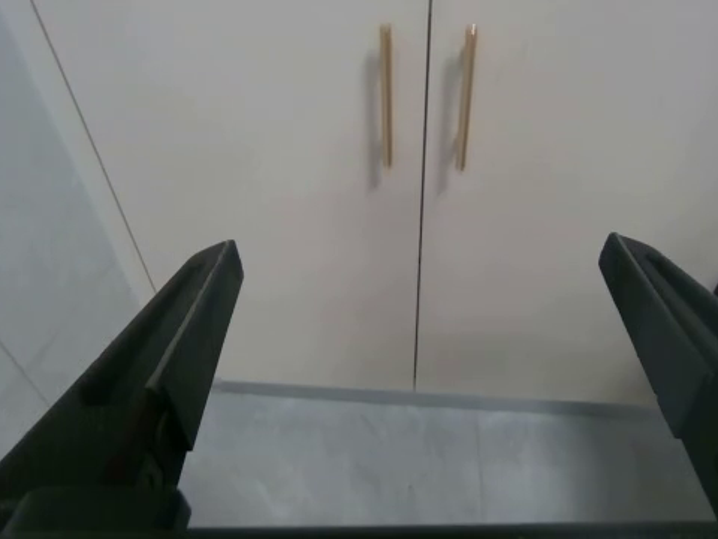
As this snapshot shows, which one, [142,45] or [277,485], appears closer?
[142,45]

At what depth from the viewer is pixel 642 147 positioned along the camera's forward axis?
1.678 feet

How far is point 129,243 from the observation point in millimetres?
691

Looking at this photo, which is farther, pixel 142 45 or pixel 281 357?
pixel 281 357

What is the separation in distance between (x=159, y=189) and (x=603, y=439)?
848 millimetres

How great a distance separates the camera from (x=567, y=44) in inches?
18.05

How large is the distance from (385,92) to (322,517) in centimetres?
66.3

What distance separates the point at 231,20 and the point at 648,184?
19.15 inches

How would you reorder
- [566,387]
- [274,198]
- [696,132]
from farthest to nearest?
[566,387] > [274,198] > [696,132]

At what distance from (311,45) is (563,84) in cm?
25.8

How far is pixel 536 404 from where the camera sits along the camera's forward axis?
0.90 m

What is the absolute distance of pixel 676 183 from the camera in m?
0.53

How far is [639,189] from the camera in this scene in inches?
21.40

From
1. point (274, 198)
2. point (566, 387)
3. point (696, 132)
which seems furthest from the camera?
point (566, 387)

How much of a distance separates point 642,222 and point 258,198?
0.48 meters

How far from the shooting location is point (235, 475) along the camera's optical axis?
84.8cm

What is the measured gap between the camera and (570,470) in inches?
32.12

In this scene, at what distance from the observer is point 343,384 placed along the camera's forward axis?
84.4 cm

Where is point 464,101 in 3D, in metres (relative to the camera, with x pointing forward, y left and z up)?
(0.479, -0.104, 0.167)

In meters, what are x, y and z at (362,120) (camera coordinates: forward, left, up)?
(0.537, -0.003, 0.163)

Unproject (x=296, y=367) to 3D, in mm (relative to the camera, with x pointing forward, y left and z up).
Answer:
(829, 107, -168)

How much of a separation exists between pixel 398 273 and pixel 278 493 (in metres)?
0.45

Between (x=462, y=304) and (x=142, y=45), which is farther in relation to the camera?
(x=462, y=304)
